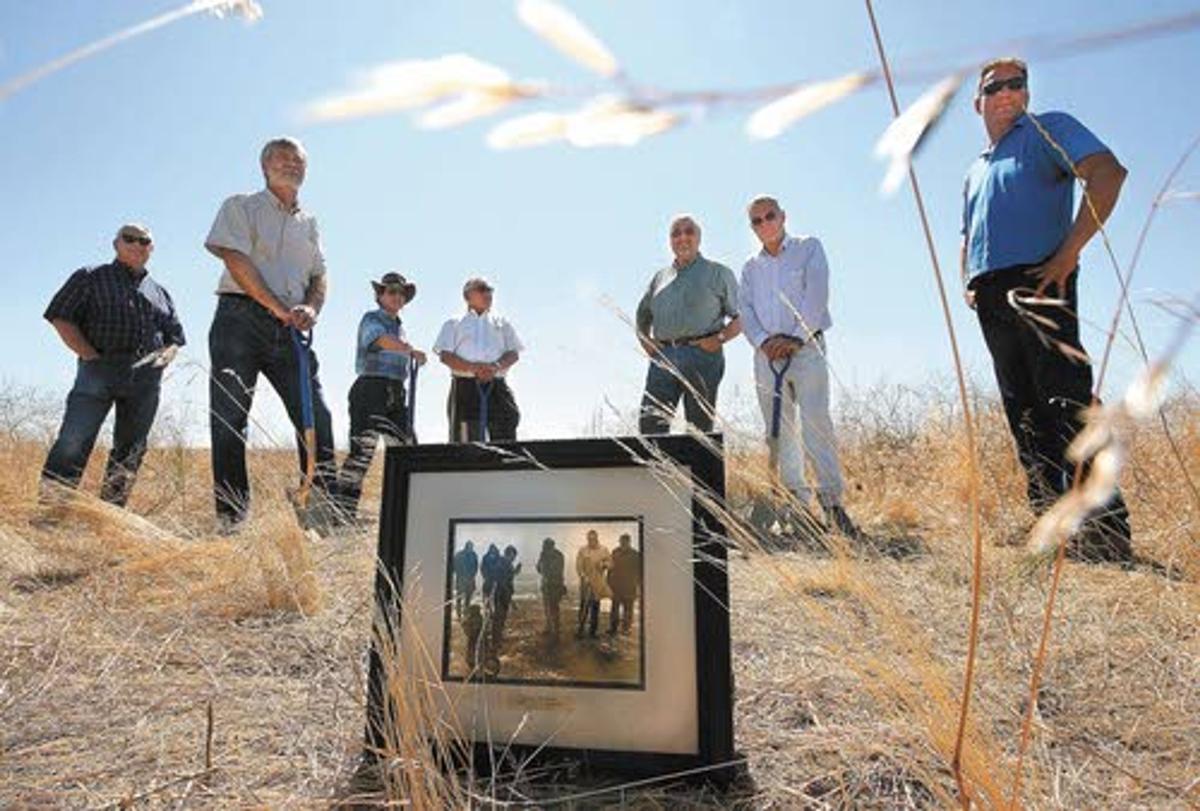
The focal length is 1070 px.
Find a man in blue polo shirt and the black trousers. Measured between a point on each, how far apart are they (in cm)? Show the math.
Man in blue polo shirt: at (1037, 270), depth ≈ 368.0 cm
Black trousers: at (1041, 385), depth ≈ 370.4 cm
Offset across the image ≈ 39.6 cm
Depth offset = 370.4 − 368.0 = 2.4 cm
Straight-line distance = √(offset across the image² + depth offset²) = √(39.6² + 2.4²) = 39.7 cm
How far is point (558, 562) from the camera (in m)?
2.195
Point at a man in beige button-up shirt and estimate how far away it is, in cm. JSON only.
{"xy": [265, 322], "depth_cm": 459.0}
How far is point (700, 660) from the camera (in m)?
2.090
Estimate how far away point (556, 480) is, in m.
2.234
